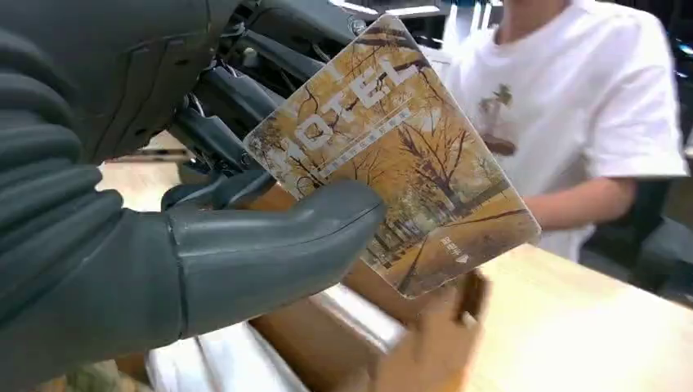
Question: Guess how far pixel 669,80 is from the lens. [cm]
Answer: Roughly 47.8 cm.

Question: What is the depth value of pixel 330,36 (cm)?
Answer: Roughly 13.2 cm.

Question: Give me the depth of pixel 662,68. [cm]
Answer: Roughly 47.9 cm.

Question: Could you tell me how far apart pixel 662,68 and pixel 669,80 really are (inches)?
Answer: Roughly 0.8 in.

